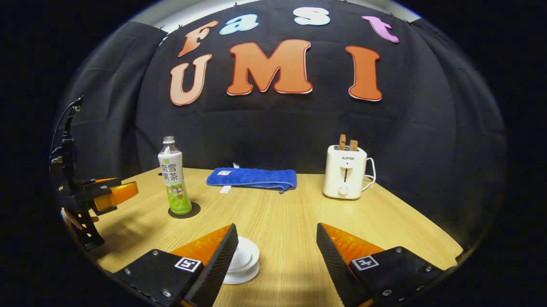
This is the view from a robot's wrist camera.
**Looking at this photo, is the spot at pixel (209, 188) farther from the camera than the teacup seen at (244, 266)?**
Yes

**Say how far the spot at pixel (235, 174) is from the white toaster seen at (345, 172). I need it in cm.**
~41.2 cm

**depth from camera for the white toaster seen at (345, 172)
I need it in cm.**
~41.3 cm

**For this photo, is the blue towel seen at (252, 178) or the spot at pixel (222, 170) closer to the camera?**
The blue towel seen at (252, 178)

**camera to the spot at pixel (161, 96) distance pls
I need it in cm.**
~68.6 cm

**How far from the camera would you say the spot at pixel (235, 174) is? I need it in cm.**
~60.6 cm

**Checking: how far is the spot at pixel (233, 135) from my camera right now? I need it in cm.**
~70.4 cm

